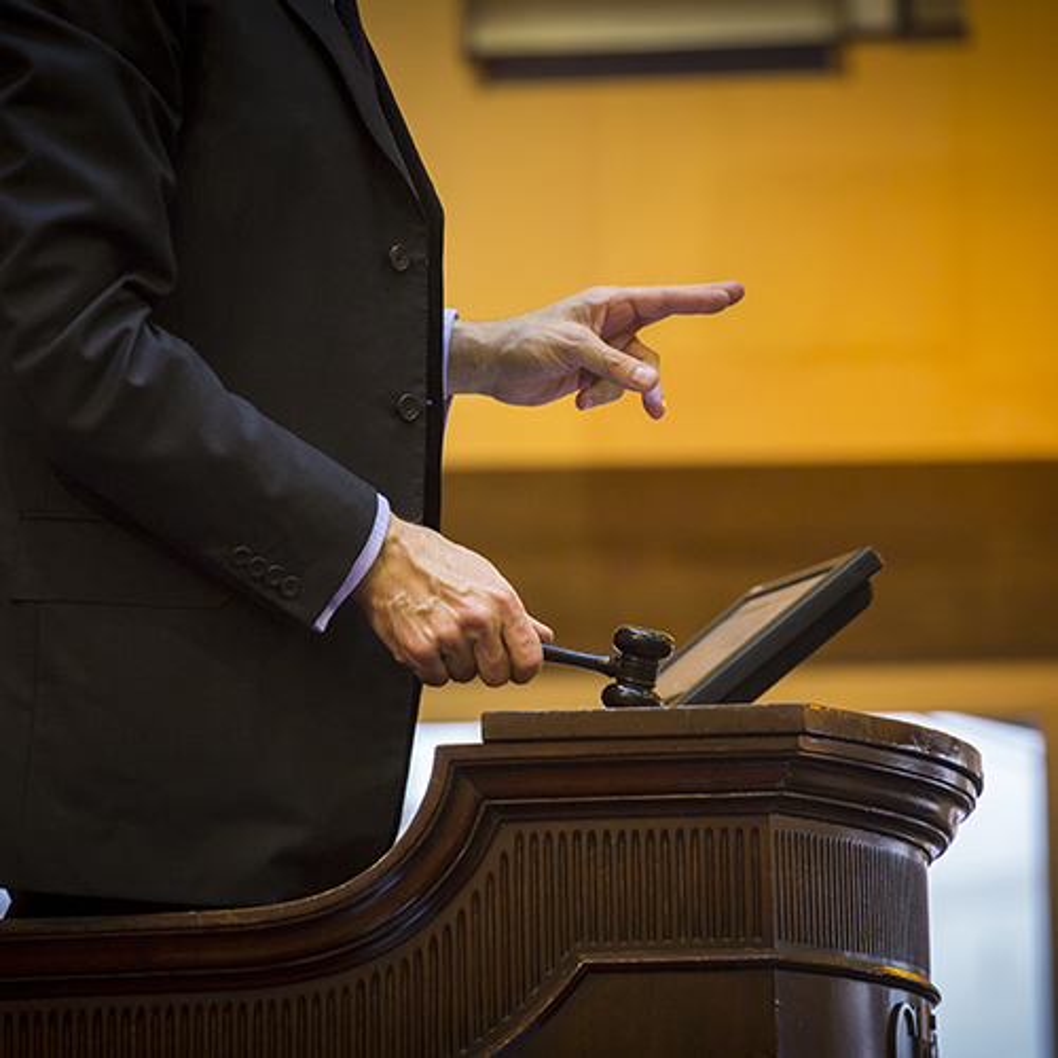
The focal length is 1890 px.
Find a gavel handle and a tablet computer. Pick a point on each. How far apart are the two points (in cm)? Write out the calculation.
Gavel handle: at (580, 659), depth ≈ 129.3 cm
Tablet computer: at (769, 633), depth ≈ 129.2 cm
Gap in the image plane ≈ 13.0 cm
Depth gap = 129.3 − 129.2 = 0.1 cm
Distance = √(gap in the image plane² + depth gap²) = √(13.0² + 0.1²) = 13.0 cm
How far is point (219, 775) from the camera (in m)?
1.242
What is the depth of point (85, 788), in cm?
122.6
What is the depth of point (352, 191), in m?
1.328
